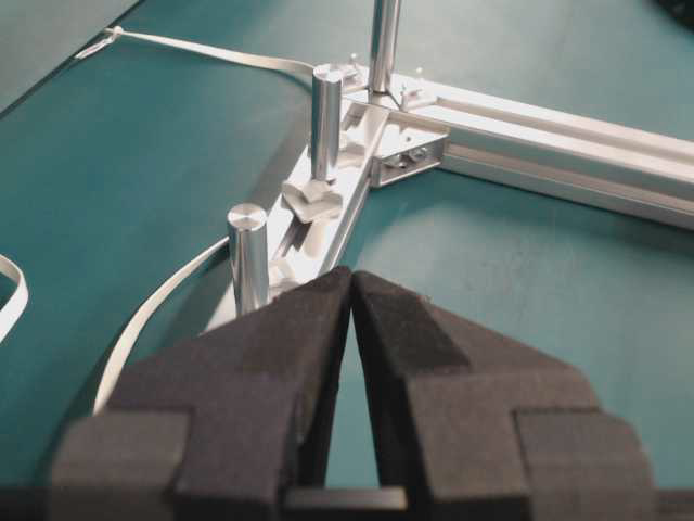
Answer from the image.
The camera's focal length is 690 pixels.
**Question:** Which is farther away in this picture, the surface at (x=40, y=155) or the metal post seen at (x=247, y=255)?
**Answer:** surface at (x=40, y=155)

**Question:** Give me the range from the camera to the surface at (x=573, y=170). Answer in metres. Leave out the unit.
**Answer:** 0.338

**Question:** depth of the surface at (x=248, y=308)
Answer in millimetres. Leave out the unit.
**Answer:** 233

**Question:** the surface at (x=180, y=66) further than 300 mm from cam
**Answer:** Yes

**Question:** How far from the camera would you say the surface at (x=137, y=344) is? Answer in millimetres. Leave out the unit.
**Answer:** 113

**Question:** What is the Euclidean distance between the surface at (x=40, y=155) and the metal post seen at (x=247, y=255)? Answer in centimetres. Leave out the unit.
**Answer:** 18.6

